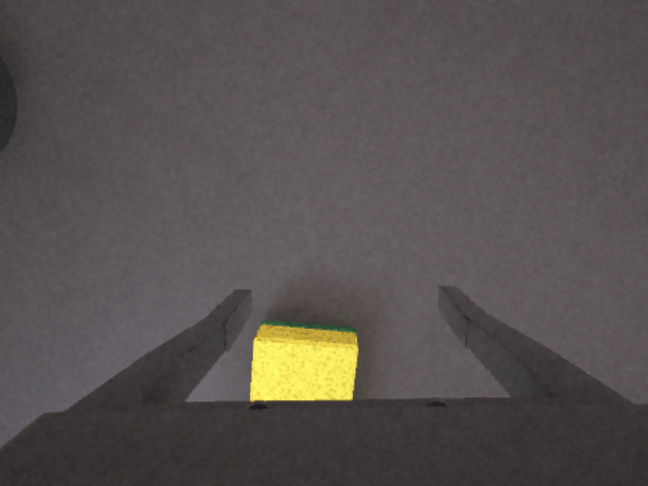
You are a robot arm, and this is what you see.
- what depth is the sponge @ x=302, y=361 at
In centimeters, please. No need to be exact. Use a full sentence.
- The sponge @ x=302, y=361 has a depth from the camera of 23 cm.
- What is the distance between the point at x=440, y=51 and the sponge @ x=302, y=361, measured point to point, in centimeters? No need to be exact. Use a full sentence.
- Going straight from the point at x=440, y=51 to the sponge @ x=302, y=361 covers 20 cm.
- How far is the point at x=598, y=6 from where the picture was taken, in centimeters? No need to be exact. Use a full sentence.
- Along the camera's viewing axis, the point at x=598, y=6 is 20 cm out.
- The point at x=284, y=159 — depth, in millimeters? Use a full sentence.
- Seen from the camera, the point at x=284, y=159 lies at a depth of 224 mm.
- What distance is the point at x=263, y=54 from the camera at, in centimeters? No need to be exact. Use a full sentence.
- The point at x=263, y=54 sits 21 cm from the camera.
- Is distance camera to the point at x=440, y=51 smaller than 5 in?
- No
